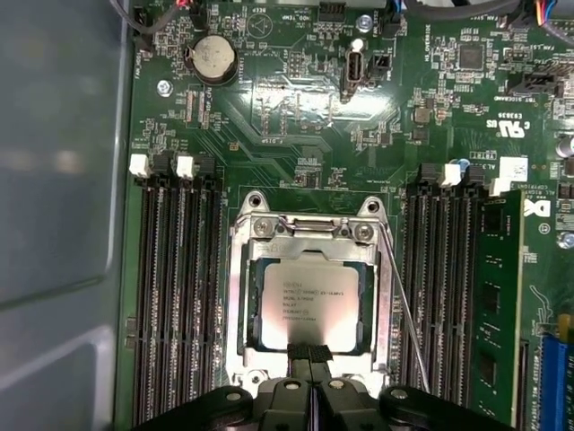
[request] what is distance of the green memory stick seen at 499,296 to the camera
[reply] It's 145 mm away.
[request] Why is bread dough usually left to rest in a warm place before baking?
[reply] The warmth helps the yeast produce gas, which makes the dough rise.
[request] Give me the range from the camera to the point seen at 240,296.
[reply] Estimated at 167 mm.
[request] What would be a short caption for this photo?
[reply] Gripper over a computer motherboard
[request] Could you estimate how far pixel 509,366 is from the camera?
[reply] Somewhere near 136 mm.
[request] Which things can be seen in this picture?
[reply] There is a green motherboard, a processor in a metal socket frame, memory slots, a green memory module, a round coin battery, some cables and a black gripper.
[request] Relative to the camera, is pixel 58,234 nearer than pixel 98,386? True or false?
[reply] True.
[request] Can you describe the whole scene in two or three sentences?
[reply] A green circuit board is seen from above, with a processor held in a metal frame and dark memory slots on both sides. A black gripper reaches in from the bottom edge, and a plain grey surface lies to the left.
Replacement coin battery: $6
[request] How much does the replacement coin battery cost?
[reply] The replacement coin battery costs $6.
